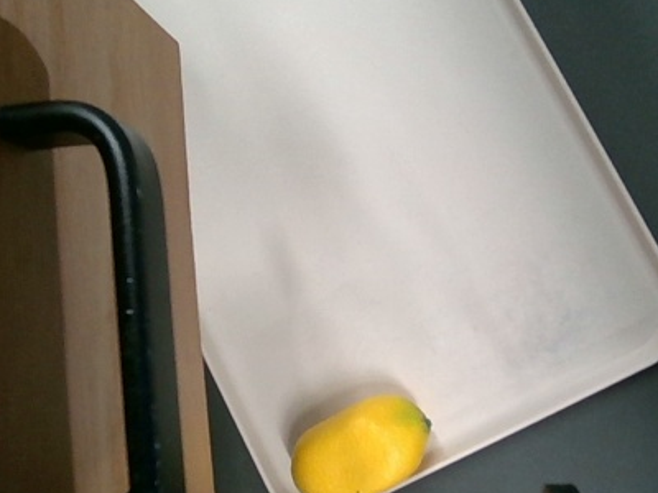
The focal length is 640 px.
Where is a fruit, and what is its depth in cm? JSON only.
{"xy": [361, 452], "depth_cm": 34.2}
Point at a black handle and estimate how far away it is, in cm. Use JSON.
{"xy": [137, 378], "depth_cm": 12.4}
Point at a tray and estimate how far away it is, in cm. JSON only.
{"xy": [398, 130], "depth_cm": 38.8}
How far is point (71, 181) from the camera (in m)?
0.163
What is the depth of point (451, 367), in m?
0.380
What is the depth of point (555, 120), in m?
0.376
